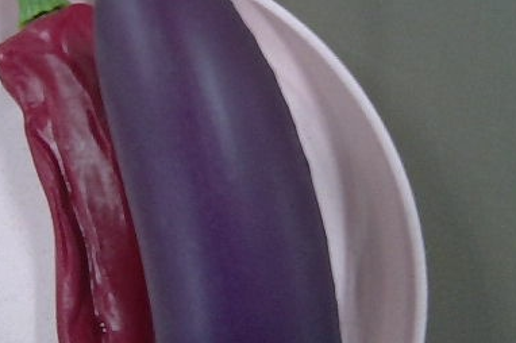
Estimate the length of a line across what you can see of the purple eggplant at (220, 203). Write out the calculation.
Actual size ≈ 3.7 cm
Opposite edges: (134, 221), (312, 185)
Size in the image = √((312 − 134)² + (221 − 185)²) = 182 px
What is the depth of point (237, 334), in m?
0.115
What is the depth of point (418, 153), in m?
0.192
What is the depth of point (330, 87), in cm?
17.4
